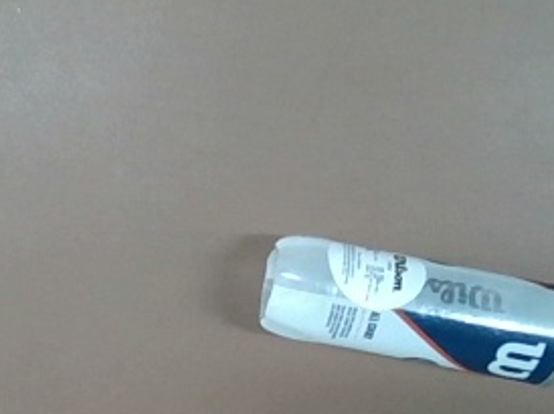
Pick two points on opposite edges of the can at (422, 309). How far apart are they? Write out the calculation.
True size: about 7.0 cm
Edges: (414, 357), (432, 260)
Size in pixels = sqrt((432 - 414)^2 + (357 - 260)^2) = 99 px
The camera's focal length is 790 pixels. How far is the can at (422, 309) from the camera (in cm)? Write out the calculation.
Depth = focal length * true size / size in pixels = 790 * 7.0 / 99 = 55.9 cm
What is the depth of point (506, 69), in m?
0.572
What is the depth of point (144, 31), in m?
0.575
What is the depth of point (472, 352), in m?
0.545
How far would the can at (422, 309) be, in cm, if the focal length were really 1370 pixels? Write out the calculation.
Depth = focal length * true size / size in pixels = 1370 * 7.0 / 99 = 96.9 cm
